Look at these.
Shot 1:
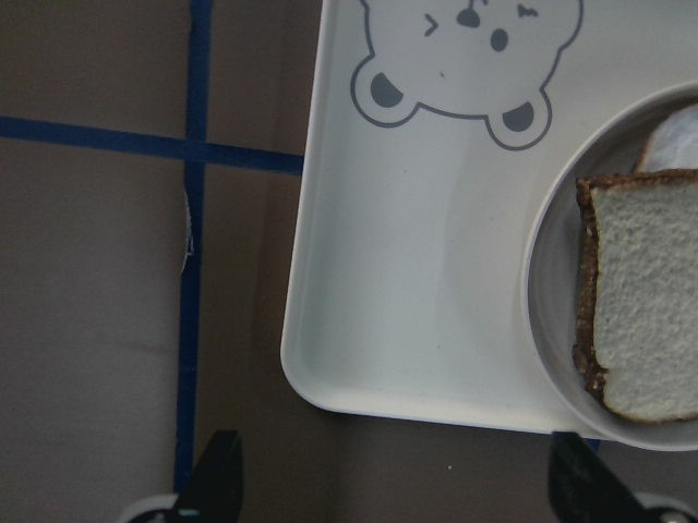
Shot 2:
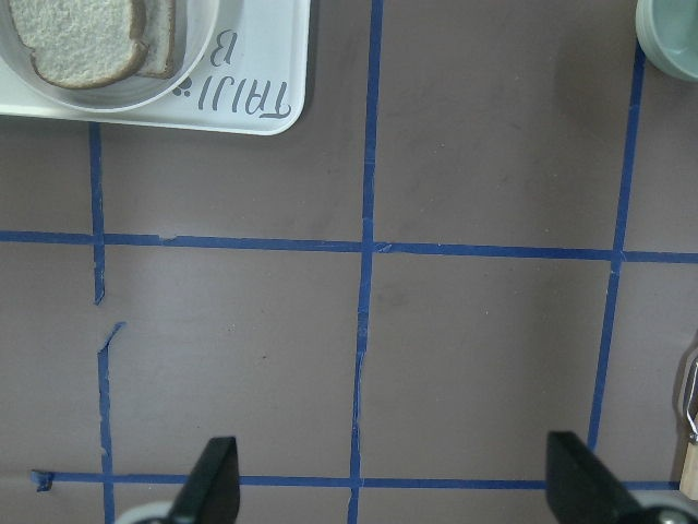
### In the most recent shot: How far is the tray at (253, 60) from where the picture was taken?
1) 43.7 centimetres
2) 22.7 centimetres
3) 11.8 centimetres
1) 43.7 centimetres

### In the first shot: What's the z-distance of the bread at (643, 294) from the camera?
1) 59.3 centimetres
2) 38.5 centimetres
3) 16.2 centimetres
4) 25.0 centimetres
4) 25.0 centimetres

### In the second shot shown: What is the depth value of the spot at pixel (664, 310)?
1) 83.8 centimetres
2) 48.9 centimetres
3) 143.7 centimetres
2) 48.9 centimetres

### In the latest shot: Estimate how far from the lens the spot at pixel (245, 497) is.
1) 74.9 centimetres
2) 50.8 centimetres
2) 50.8 centimetres

